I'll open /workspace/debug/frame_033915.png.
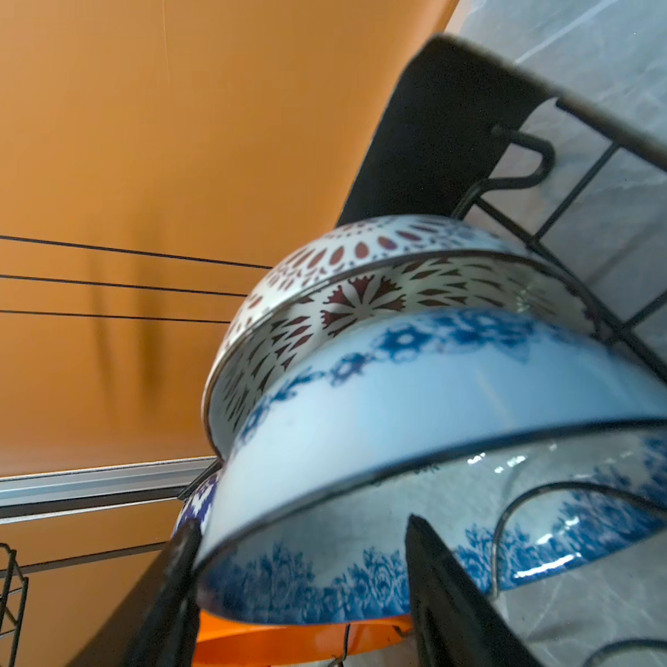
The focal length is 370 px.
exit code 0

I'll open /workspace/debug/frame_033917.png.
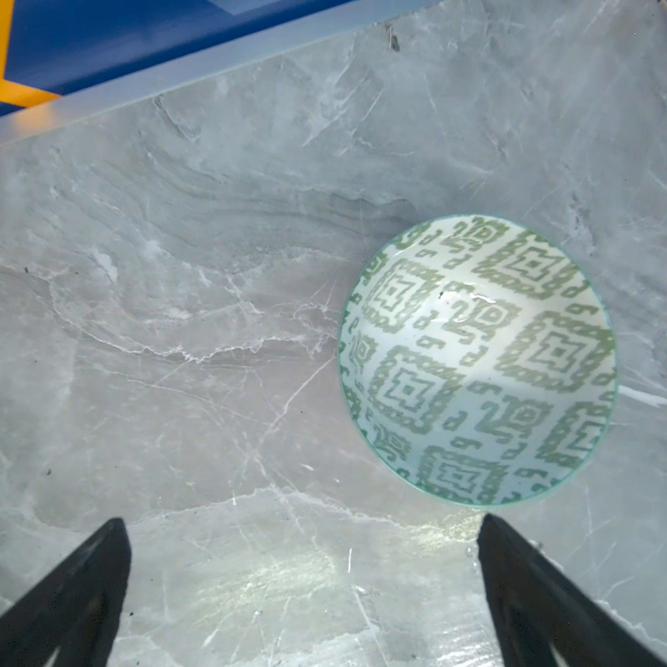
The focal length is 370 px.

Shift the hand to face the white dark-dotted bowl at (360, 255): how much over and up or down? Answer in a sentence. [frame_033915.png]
In the wrist camera view, aligning the jaws with the white dark-dotted bowl at (360, 255) takes a move of 0.013 m right and 0.064 m up.
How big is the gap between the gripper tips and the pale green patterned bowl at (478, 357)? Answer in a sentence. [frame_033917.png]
From the fingertips, the distance to the pale green patterned bowl at (478, 357) comes to 0.155 m.
